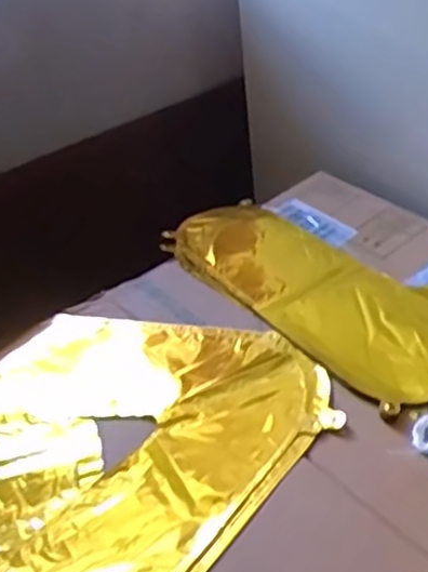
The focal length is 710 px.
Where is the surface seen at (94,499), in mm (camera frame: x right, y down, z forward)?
(-87, 157, 556)

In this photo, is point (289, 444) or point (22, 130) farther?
point (22, 130)

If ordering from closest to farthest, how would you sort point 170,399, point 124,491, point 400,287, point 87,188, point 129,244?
point 124,491, point 170,399, point 400,287, point 87,188, point 129,244

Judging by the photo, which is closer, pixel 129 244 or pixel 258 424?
pixel 258 424

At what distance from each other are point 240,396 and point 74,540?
0.549ft

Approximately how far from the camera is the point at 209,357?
25.78 inches

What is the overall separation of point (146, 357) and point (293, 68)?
574mm

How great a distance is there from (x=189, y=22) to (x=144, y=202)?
372 millimetres

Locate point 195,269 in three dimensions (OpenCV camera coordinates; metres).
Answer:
(-0.019, -0.018, 0.756)

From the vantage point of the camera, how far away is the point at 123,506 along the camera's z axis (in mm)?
549

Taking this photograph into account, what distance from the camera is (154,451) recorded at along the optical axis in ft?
1.89

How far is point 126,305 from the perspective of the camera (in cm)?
72.6

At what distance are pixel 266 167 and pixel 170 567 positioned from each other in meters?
0.74

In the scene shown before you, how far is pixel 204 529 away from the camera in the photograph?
1.707 ft

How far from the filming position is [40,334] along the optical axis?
719 millimetres

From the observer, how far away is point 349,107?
1048 mm

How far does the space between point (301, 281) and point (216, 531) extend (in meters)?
0.28

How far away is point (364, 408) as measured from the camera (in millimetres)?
592

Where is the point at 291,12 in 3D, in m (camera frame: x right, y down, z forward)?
(0.107, -0.381, 0.958)

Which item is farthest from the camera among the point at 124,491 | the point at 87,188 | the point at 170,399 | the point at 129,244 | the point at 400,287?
the point at 129,244

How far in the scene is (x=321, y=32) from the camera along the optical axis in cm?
96.8

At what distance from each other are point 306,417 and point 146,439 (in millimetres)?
129

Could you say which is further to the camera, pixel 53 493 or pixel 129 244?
pixel 129 244
